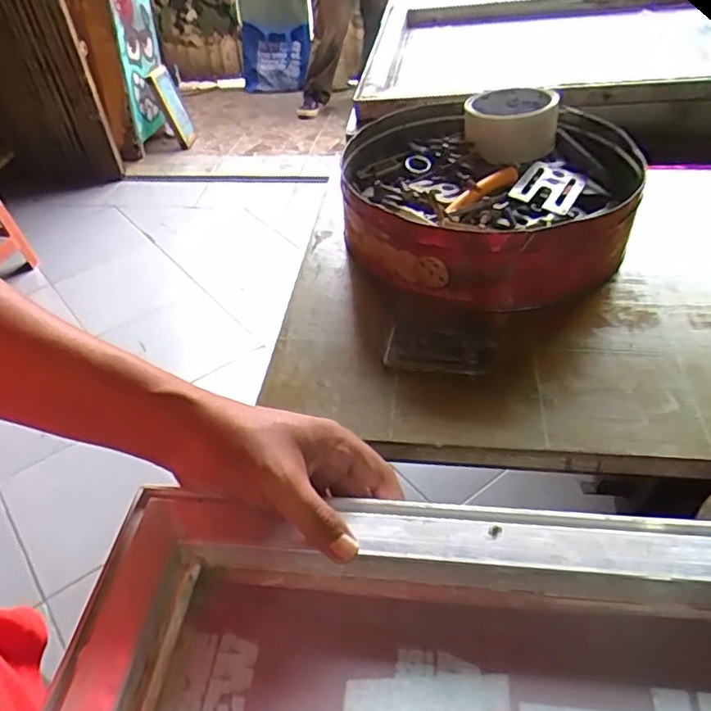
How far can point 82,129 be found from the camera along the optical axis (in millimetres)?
2568

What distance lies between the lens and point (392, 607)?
32.8 cm

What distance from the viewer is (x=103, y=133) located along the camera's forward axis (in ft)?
8.502

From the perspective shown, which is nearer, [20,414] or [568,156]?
[20,414]

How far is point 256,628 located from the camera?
1.062 feet

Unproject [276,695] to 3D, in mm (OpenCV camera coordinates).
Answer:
(-38, 164, 298)

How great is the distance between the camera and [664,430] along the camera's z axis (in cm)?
39.8

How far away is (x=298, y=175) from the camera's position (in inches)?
107.35

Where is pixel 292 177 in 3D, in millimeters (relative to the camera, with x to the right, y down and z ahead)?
(-276, -775, 2681)

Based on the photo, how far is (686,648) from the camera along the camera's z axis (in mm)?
301

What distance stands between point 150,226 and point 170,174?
15.58 inches

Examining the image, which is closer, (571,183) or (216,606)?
(216,606)

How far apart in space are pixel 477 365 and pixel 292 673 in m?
0.236

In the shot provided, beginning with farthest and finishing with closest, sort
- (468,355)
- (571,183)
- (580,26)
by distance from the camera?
(580,26) → (571,183) → (468,355)

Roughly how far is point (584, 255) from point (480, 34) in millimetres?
787

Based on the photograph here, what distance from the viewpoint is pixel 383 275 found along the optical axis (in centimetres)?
52.2

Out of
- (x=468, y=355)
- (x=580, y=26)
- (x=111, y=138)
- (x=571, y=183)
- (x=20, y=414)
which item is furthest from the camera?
(x=111, y=138)

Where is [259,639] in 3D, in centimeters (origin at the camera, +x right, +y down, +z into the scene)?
(-5.0, 14.7, 32.0)

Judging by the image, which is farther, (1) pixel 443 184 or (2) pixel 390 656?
(1) pixel 443 184

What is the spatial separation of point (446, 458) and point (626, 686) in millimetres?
164

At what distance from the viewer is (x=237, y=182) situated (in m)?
2.762

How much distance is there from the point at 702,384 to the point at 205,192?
2.428 meters

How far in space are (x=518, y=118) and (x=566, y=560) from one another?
419 mm
